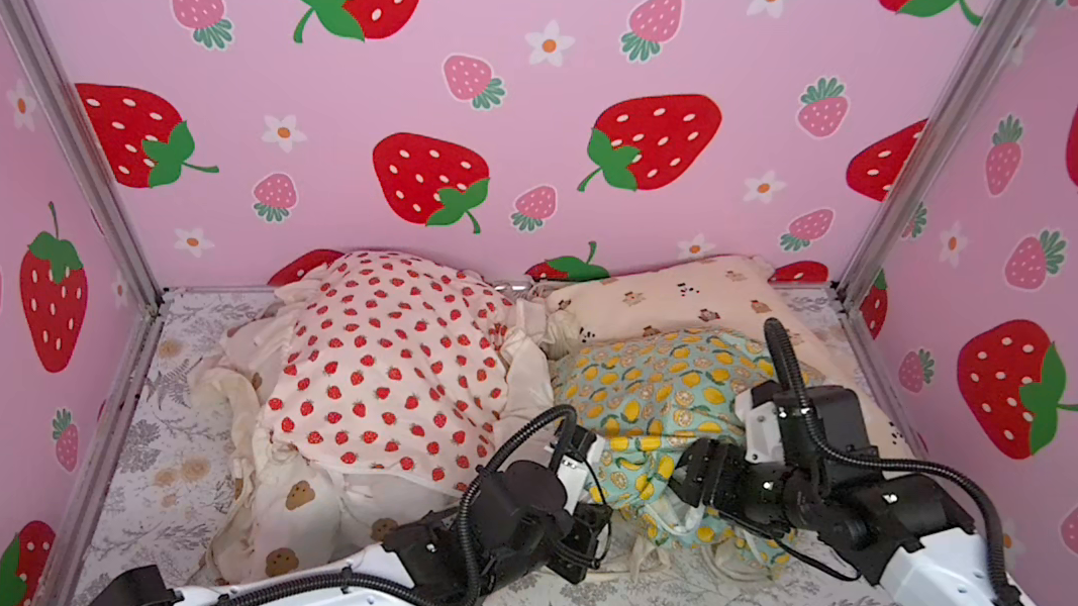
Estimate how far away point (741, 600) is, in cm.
90.5
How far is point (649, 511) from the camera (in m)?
0.785
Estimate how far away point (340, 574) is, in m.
0.529
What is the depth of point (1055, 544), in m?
0.837
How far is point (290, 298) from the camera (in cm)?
111.5
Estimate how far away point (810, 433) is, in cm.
62.0
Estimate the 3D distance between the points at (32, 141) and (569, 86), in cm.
71.2
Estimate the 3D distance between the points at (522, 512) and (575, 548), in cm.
12.8
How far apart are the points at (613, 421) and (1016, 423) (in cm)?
50.6
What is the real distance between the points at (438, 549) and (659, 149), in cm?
73.5
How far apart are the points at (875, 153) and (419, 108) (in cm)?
67.2
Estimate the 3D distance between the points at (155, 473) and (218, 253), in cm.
39.4
